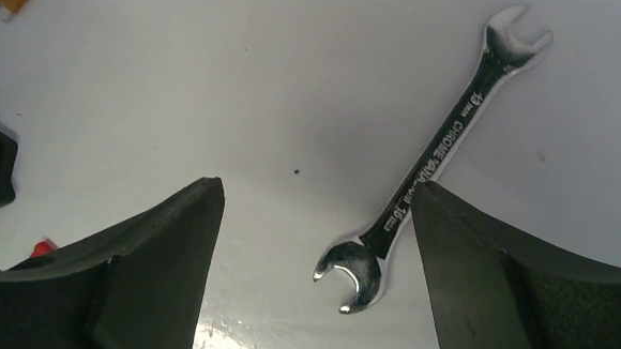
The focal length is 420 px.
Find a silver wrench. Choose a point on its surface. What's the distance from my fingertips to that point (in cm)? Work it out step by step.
Where the fingertips would meet: pixel (309, 188), depth ≈ 14.9 cm
Silver wrench: pixel (435, 156), depth ≈ 19.0 cm
Ahead = object depth − fingertip depth = 19.0 − 14.9 = 4.1 cm
Right of the fingertips ≈ 5.5 cm
Down from the fingertips ≈ -0.9 cm
Straight-line distance = √(ahead² + right² + down²) = √(4.1² + 5.5² + (-0.9)²) = 6.9 cm
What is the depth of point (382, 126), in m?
0.19
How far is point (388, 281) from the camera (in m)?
0.19
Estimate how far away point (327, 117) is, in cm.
19.7
